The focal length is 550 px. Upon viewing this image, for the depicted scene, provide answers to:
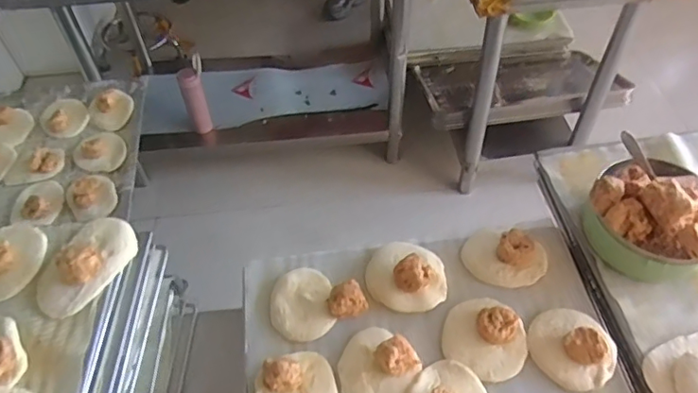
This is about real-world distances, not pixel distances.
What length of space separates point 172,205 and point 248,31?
2.756 ft

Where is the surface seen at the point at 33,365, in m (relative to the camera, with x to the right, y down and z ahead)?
(-0.299, 0.160, 0.521)

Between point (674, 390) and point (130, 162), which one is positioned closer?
point (674, 390)

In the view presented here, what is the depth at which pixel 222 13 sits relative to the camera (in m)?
2.214

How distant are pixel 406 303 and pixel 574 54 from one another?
5.337 feet

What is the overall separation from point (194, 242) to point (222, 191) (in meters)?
0.261

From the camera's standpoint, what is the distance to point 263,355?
1.958 feet

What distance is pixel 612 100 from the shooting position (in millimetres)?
1591

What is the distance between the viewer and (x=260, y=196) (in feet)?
5.850

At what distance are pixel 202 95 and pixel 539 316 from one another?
4.218 feet

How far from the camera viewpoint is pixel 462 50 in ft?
6.313

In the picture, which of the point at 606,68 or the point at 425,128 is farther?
the point at 425,128

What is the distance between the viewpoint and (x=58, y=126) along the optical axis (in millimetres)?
1048

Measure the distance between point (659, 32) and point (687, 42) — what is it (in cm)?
9.6

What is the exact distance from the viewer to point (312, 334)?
0.615 m

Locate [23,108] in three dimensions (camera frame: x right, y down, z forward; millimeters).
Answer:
(-652, -177, 1101)

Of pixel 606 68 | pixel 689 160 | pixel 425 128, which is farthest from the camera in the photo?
pixel 425 128

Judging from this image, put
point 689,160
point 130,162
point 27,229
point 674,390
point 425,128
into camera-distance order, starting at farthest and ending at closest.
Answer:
point 425,128 > point 130,162 > point 689,160 > point 27,229 > point 674,390

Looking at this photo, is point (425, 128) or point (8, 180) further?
point (425, 128)

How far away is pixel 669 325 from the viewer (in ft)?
1.971

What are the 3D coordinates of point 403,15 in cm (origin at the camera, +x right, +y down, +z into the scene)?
(14.1, -46.9, 142.5)

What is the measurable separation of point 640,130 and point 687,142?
1.463 meters

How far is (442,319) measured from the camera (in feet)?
2.060
